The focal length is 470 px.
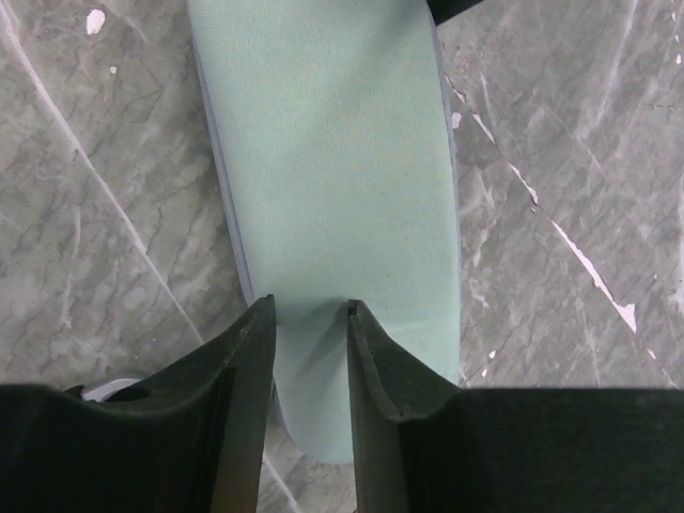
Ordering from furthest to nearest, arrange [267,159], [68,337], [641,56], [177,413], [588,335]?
1. [588,335]
2. [641,56]
3. [68,337]
4. [267,159]
5. [177,413]

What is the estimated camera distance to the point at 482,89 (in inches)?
8.00

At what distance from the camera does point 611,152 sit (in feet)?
0.77

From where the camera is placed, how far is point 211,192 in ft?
0.58

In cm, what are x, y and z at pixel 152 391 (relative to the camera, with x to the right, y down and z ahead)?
(-3.2, 2.3, 7.7)

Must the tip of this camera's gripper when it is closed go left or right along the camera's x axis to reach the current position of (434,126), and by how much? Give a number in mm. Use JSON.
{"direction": "right", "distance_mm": 40}

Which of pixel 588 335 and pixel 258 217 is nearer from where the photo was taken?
pixel 258 217

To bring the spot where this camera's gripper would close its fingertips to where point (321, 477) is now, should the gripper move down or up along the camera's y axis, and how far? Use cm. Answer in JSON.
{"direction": "down", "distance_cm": 9.2}

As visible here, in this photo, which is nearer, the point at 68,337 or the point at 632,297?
the point at 68,337

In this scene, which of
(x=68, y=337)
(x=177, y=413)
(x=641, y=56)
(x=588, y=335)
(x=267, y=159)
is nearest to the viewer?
(x=177, y=413)

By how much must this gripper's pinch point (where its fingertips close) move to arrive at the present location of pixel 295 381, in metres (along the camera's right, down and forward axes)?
(-0.006, 0.027, 0.019)

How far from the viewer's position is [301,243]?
0.493 feet

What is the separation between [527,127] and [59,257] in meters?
0.20

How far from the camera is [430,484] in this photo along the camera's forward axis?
0.04 m

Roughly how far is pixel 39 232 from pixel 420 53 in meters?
0.14

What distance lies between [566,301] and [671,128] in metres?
0.10

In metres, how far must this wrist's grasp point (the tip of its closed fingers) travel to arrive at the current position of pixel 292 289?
0.01

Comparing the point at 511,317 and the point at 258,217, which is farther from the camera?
the point at 511,317

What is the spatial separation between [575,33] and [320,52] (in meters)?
0.14

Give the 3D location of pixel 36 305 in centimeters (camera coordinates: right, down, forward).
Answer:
(-11.3, 1.8, 16.7)

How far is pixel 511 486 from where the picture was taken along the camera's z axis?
30mm

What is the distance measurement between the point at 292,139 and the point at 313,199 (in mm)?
19

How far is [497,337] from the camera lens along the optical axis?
9.56 inches

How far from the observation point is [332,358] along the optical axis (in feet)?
0.55

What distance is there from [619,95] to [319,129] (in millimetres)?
171

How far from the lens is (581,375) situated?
0.891 feet

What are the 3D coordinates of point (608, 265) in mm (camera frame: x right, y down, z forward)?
(145, 5, 255)
